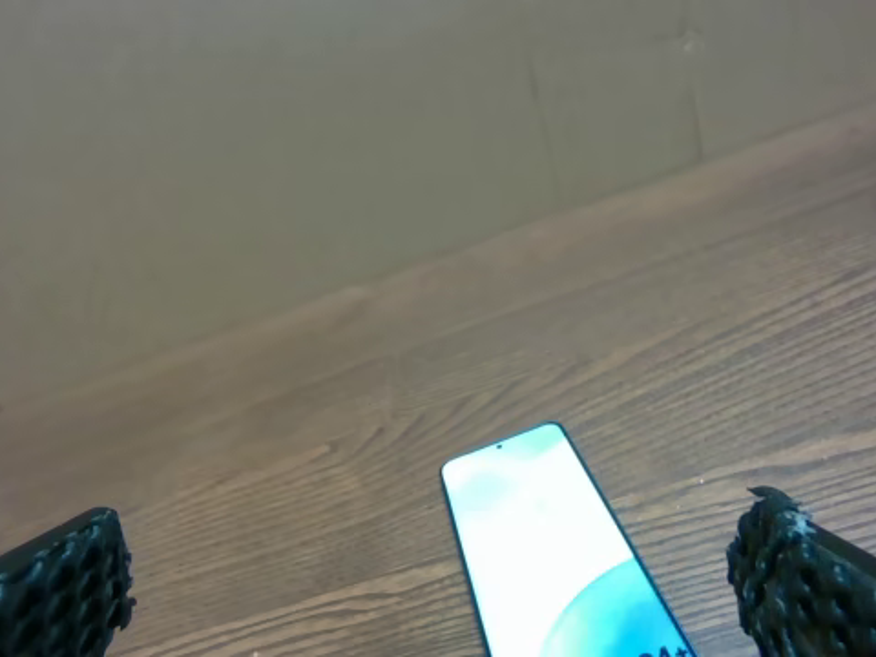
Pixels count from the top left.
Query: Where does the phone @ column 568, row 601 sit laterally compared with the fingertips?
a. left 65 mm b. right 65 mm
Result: b
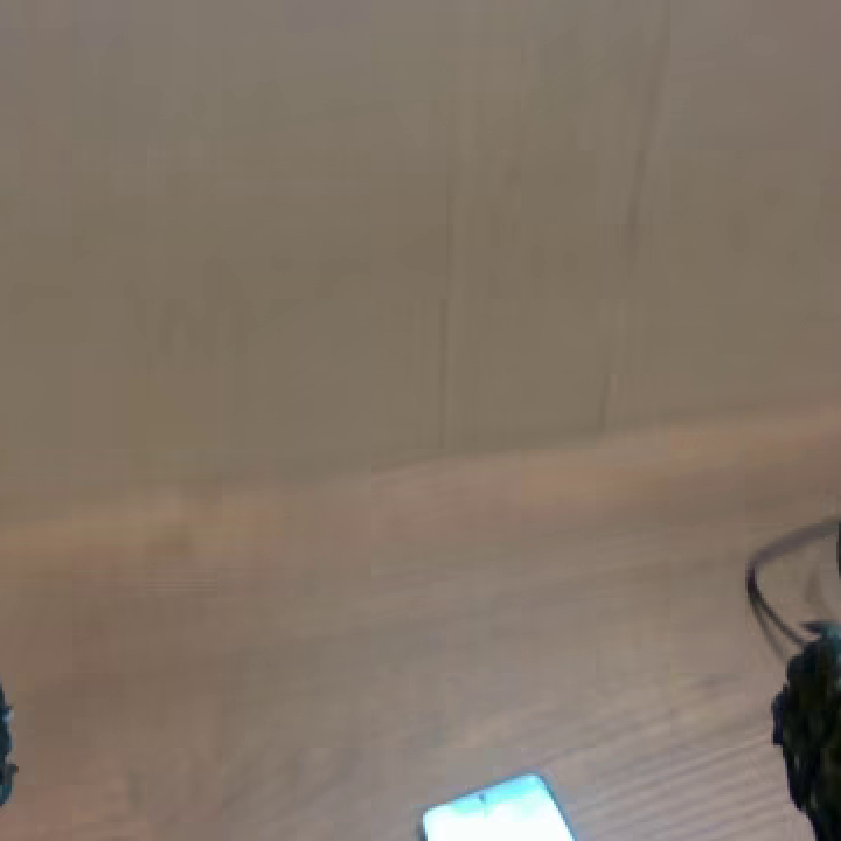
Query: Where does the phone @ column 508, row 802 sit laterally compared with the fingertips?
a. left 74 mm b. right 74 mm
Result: b
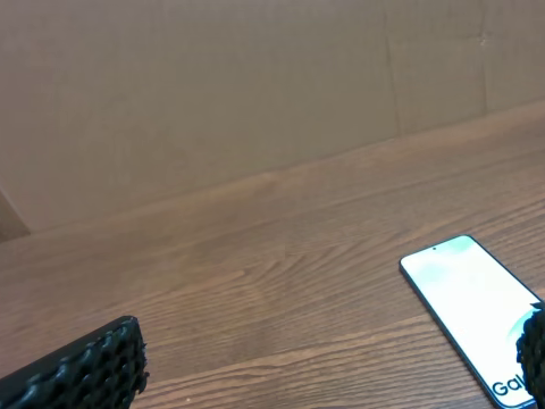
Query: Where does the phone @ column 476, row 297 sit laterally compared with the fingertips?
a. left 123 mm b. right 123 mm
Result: b
